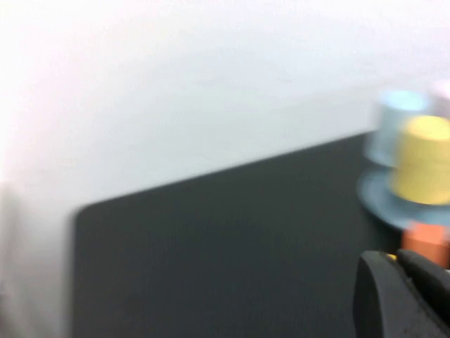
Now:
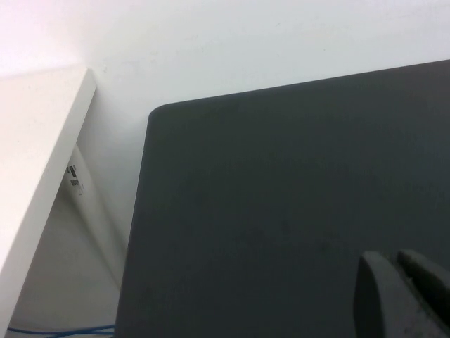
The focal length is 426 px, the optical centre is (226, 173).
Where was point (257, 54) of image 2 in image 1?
[166, 151]
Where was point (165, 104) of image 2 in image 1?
[81, 204]
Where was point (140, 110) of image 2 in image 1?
[56, 214]
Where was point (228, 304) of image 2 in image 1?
out of view
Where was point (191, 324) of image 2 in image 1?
out of view
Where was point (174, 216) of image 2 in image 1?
[100, 326]
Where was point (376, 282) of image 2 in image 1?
on the gripper
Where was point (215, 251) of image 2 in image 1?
out of view
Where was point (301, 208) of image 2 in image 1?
[222, 297]
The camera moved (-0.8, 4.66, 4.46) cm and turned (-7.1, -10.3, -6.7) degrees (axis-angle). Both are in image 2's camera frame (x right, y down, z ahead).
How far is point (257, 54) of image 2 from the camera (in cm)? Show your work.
In image 1: (166, 151)
Lens distortion: small
Corrected for the turn = (166, 151) rotated by (7.1, 10.3, 6.7) degrees = (249, 95)
Shift in y = 95 - 54 = 41 px
Pixels from centre = 95 - 173 = -78 px
Depth = (focal length × move down - pixels from centre × move ahead) / shift = (426 × 4.66 - (-78) × 4.46) / 41 = (1985.16 - (-347.88)) / 41 = 2333.04 / 41 = 56.9 cm
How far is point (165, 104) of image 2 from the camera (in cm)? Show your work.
In image 1: (81, 204)
Lens distortion: small
Corrected for the turn = (81, 204) rotated by (7.1, 10.3, 6.7) degrees = (163, 139)
Shift in y = 139 - 104 = 35 px
Pixels from centre = 139 - 173 = -34 px
Depth = (focal length × move down - pixels from centre × move ahead) / shift = (426 × 4.66 - (-34) × 4.46) / 35 = (1985.16 - (-151.64)) / 35 = 2136.8 / 35 = 61.1 cm
